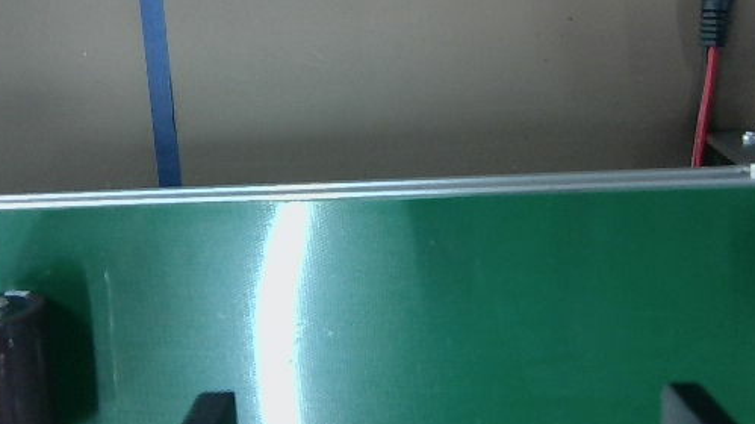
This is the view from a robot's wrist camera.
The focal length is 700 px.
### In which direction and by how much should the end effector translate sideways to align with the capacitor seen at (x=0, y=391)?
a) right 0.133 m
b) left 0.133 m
b

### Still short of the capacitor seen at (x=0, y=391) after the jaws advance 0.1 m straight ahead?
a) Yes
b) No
b

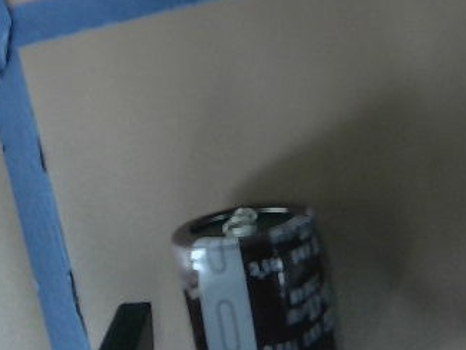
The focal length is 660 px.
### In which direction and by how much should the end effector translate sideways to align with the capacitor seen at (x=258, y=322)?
left 0.012 m

